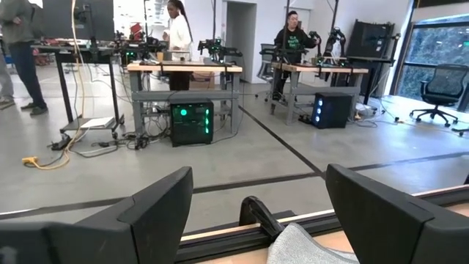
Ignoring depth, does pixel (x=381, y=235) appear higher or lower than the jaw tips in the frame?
lower

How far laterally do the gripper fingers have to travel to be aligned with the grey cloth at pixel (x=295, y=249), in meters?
right by 0.059 metres

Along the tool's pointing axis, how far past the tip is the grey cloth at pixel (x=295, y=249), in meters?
about 0.121 metres

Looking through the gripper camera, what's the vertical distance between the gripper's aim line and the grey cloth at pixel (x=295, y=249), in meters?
down by 0.169 metres

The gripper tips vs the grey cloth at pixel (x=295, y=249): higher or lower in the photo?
higher

